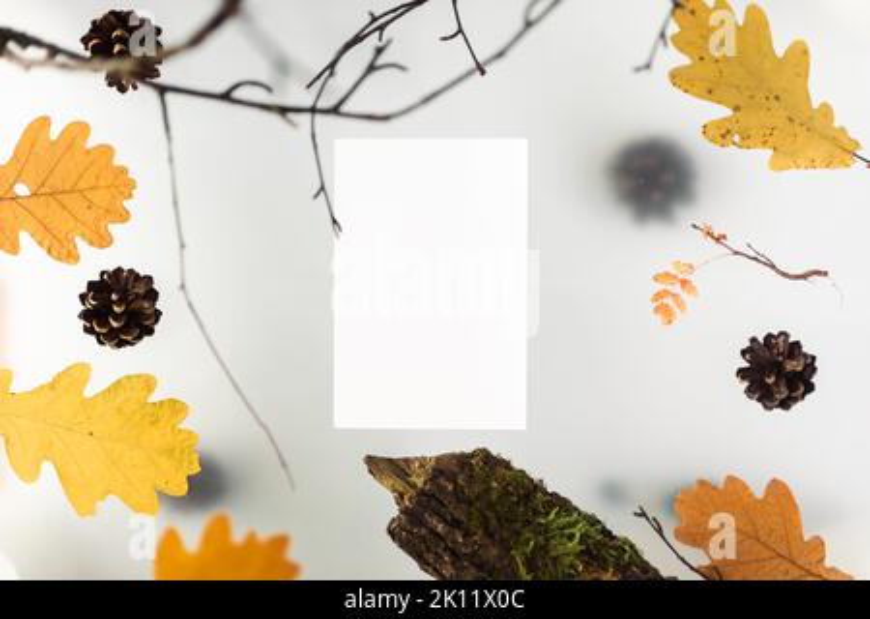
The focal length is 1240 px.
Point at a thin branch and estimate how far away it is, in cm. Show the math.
Position in the image: (194, 310)
Edges: (159, 93), (290, 488)
Size in pixels = √((290 - 159)² + (488 - 93)²) = 416 px
Real size ≈ 21.3 cm
Depth = focal length · real size / size in pixels = 1240 · 21.3 / 416 = 63.5 cm
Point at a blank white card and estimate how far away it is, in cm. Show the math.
Position in the image: (430, 283)
Edges: (430, 426), (434, 140)
Size in pixels = √((434 - 430)² + (426 - 140)²) = 286 px
Real size ≈ 14.5 cm
Depth = focal length · real size / size in pixels = 1240 · 14.5 / 286 = 62.9 cm
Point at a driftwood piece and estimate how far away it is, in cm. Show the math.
Position in the image: (497, 523)
Edges: (366, 465), (660, 577)
Size in pixels = √((660 - 366)² + (577 - 465)²) = 315 px
Real size ≈ 15.4 cm
Depth = focal length · real size / size in pixels = 1240 · 15.4 / 315 = 60.6 cm
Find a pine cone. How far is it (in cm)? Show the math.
Position in the image: (120, 308)
Edges: (87, 333), (153, 279)
Size in pixels = √((153 - 87)² + (333 - 279)²) = 85 px
Real size ≈ 4.4 cm
Depth = focal length · real size / size in pixels = 1240 · 4.4 / 85 = 64.2 cm
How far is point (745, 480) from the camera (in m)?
0.625
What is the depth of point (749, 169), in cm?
62.3
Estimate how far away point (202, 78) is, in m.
0.632
